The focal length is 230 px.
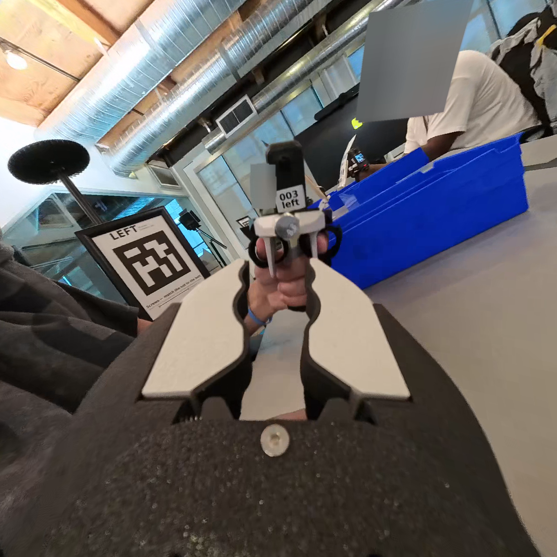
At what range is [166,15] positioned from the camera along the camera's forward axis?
2.044 m

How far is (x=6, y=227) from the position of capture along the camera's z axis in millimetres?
2330

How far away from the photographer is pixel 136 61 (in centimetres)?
220.0

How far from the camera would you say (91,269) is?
3.730m

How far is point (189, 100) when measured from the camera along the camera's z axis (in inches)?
115.32

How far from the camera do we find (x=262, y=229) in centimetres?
19.6

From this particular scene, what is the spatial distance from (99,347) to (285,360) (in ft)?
0.804

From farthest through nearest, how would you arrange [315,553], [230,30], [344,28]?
[344,28], [230,30], [315,553]

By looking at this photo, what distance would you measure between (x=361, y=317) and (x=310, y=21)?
502.9cm

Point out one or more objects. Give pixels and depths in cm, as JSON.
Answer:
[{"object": "bolt", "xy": [287, 228], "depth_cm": 16.0}, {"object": "grey table", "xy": [452, 316], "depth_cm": 23.1}]

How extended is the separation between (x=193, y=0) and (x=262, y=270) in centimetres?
301.0

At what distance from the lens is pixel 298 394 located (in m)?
0.253

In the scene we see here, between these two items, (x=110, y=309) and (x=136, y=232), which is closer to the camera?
(x=110, y=309)

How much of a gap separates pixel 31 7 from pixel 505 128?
357.2 centimetres

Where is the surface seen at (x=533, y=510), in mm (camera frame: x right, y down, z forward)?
(114, 104, 105)

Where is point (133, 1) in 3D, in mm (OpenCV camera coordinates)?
(-1431, -2726, 2298)

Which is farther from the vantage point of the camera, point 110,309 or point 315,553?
point 110,309

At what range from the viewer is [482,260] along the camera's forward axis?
284 millimetres
